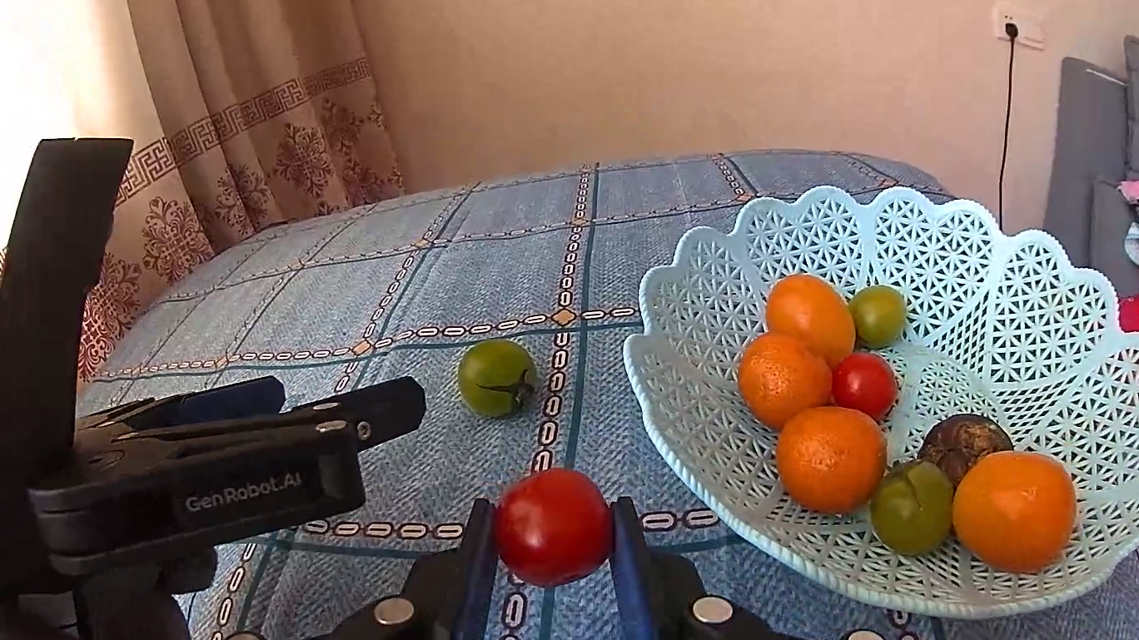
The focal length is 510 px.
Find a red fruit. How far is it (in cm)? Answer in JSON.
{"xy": [550, 523], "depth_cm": 10.6}
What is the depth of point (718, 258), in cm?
21.7
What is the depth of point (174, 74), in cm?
46.0
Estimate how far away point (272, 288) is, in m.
0.387
